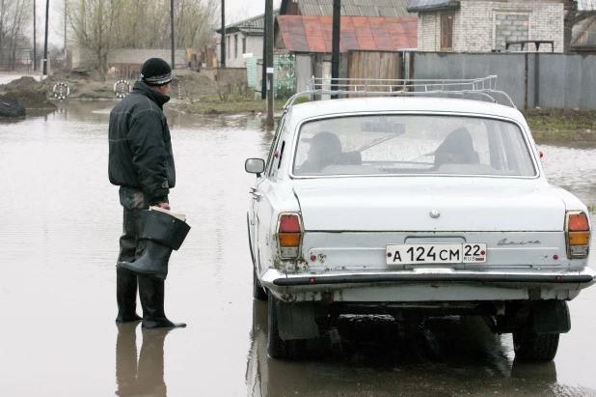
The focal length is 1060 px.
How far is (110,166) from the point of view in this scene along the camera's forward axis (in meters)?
6.68

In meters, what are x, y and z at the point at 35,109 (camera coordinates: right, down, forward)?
(-10.08, -3.40, 40.47)

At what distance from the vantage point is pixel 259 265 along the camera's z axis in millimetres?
5887

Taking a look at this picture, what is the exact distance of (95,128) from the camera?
90.4 feet

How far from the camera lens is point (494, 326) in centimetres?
587

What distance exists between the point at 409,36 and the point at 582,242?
4682cm

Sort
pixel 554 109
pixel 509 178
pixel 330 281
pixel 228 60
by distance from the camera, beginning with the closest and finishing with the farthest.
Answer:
pixel 330 281 < pixel 509 178 < pixel 554 109 < pixel 228 60

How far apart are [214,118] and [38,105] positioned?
35.5 ft

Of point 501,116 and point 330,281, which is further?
point 501,116

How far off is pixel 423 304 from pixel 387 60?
26.2m

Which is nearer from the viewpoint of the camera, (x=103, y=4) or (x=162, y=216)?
(x=162, y=216)

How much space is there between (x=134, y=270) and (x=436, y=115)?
6.82 ft

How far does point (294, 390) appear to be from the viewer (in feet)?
17.3

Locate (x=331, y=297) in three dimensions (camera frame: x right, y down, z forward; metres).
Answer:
(0.17, 0.49, 5.28)

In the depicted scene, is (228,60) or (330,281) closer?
(330,281)

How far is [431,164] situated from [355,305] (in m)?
1.55

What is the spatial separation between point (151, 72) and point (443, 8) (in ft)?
117

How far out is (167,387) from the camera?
5.39m

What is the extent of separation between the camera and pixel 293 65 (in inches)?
1781

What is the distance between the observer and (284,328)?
5.48 metres

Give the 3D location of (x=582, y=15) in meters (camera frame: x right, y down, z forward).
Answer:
(11.58, -7.43, 43.03)

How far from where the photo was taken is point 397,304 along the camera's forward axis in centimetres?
538

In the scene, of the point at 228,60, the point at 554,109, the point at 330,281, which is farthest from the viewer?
the point at 228,60
